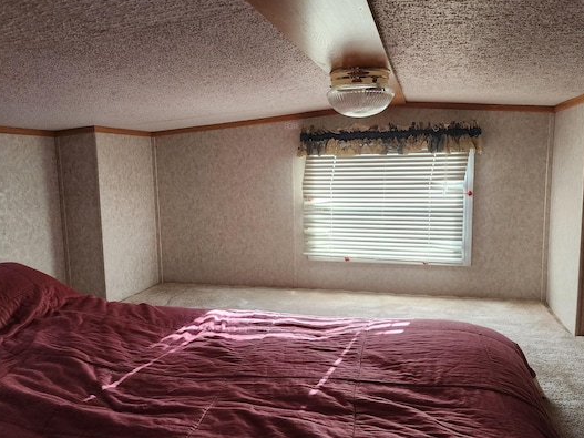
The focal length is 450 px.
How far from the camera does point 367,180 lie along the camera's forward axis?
14.0 ft

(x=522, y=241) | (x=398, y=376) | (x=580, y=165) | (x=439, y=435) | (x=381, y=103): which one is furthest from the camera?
(x=522, y=241)

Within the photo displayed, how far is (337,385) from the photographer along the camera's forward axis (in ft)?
5.48

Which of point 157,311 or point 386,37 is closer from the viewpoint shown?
point 386,37

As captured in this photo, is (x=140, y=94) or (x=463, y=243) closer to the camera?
(x=140, y=94)

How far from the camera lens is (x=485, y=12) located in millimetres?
1517

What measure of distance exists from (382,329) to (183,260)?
3.18m

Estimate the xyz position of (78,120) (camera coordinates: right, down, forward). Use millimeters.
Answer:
(-1653, -764, 3550)

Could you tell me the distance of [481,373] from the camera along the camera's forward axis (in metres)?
1.69

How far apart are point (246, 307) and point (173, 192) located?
1.65m

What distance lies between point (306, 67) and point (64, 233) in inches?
117

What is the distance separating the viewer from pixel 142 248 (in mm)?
4705

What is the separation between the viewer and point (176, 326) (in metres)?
2.34

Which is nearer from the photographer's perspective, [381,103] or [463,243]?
[381,103]

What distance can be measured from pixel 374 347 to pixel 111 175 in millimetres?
3139

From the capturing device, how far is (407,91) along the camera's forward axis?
3.40m

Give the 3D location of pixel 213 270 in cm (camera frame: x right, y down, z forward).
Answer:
(-84, 54, 485)

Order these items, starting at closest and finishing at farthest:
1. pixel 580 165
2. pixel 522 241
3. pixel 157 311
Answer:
pixel 157 311 → pixel 580 165 → pixel 522 241

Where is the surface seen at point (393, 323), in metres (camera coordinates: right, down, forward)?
(0.52, 0.53, 2.29)

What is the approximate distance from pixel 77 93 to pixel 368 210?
2.66 meters

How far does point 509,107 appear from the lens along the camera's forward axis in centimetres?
383

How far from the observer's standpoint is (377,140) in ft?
13.5

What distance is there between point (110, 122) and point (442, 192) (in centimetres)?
296
